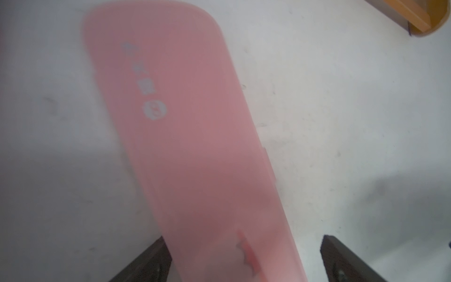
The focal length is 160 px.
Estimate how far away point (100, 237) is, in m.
0.083
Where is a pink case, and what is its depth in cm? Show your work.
Location: (168, 82)
Endpoints: (133, 169), (253, 124)
Size in pixels = √((253 − 133)² + (169 − 124)²) = 128 px
Real size ≈ 8.4 cm
Distance = focal length × real size ÷ size in pixels = 160 × 8.4 ÷ 128 = 10.5 cm
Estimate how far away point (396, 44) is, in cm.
24.1
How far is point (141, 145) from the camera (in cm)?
9.0
